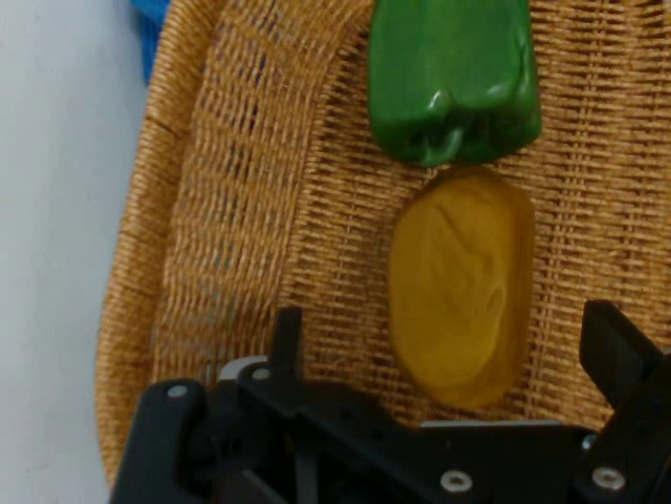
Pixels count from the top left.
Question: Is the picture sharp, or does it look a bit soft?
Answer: The picture looks a bit soft, without much crisp fine detail.

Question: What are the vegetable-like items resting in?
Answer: A woven wicker basket

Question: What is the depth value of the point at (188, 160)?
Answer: It's about 10.5 inches away.

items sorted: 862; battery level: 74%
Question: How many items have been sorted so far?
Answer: So far, 862 items have been sorted.

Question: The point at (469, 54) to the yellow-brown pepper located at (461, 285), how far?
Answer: I'd say 3.2 inches.

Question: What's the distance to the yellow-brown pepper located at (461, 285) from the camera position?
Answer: Estimated at 8.6 inches.

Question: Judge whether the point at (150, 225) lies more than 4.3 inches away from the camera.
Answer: Yes

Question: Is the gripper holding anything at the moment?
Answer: Nothing, it looks empty

